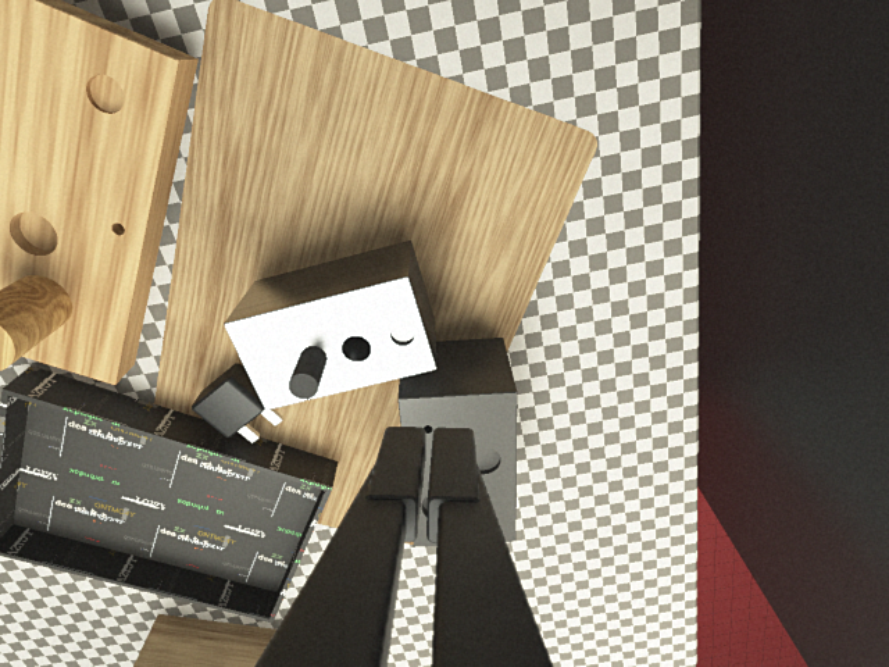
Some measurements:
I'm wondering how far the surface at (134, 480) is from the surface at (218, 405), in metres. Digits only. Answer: 0.110
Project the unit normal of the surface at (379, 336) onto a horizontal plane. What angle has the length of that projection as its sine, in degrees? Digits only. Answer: 0
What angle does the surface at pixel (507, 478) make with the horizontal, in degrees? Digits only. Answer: 0
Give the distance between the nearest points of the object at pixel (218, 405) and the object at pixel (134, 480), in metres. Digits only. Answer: 0.004
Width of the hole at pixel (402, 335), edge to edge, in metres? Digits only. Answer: 0.013
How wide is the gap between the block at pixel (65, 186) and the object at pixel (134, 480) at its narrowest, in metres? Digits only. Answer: 0.025
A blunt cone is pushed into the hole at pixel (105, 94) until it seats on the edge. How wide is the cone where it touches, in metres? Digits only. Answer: 0.017
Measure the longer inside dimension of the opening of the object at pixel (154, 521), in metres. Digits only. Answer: 0.199
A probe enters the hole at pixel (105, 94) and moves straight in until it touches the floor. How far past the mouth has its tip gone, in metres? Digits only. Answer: 0.004
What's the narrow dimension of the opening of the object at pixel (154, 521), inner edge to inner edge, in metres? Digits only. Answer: 0.138
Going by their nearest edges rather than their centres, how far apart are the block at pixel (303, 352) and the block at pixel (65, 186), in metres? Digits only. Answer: 0.057
